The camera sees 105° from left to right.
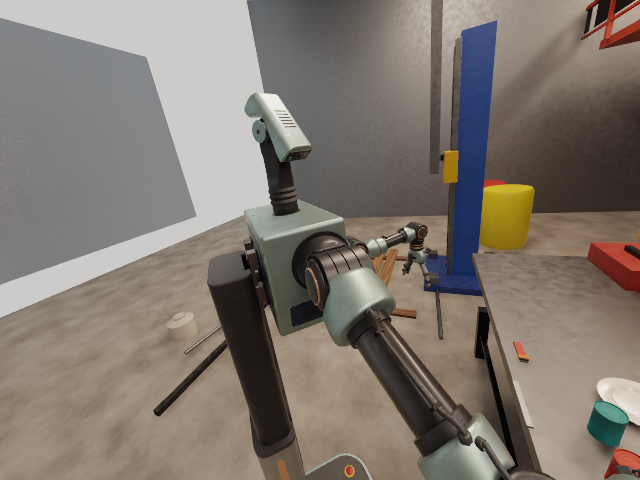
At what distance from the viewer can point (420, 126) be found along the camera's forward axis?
495.9 cm

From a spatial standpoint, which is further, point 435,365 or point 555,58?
point 555,58

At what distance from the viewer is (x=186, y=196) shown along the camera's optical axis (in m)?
9.086

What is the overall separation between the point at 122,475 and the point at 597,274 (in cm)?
300.9

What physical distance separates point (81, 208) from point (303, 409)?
7.877 meters

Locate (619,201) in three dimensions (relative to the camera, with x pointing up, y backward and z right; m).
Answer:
(0.658, -4.219, 5.117)

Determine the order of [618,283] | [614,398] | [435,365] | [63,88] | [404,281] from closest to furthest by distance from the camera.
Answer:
[614,398] → [618,283] → [435,365] → [404,281] → [63,88]

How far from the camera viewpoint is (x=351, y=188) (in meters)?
5.983

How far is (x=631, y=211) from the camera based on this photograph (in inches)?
164.93

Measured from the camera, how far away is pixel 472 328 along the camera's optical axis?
2.232 metres

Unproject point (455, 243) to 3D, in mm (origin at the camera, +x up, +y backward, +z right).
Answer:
(-40, -2824, 1550)

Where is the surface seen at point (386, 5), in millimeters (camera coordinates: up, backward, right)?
(4261, -4486, 1208)

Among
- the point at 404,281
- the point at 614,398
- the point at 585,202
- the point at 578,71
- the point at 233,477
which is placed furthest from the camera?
the point at 585,202

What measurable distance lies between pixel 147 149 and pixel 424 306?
359.01 inches

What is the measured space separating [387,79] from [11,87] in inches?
313.56

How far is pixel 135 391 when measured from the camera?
2.097 meters

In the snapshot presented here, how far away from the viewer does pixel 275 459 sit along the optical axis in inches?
26.06

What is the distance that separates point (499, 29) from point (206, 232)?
7503 mm

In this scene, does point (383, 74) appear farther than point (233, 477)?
Yes

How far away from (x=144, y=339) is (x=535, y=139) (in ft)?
21.757

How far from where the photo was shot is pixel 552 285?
1318 mm

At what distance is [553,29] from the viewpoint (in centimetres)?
381.0
